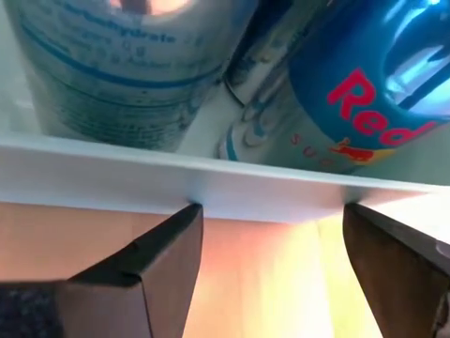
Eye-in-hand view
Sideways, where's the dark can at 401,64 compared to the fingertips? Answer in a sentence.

It's 1.1 inches right.

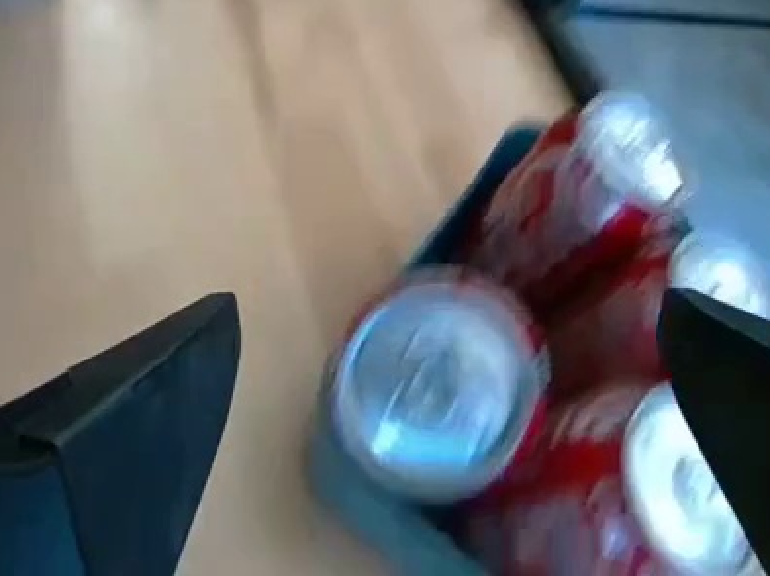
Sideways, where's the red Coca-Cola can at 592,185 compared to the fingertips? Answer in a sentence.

It's 2.7 inches right.

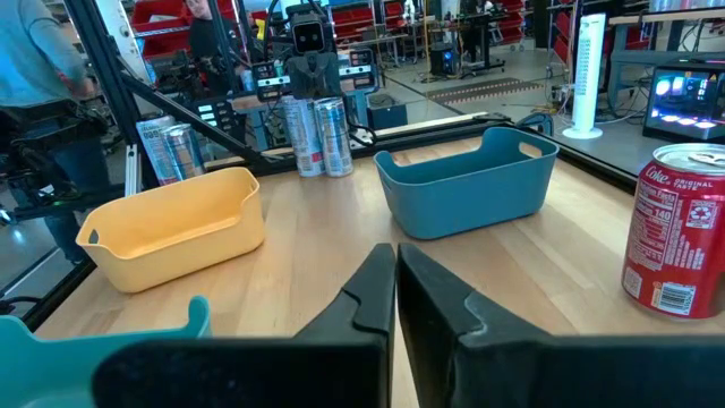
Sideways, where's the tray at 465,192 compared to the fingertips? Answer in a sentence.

It's 4.0 inches right.

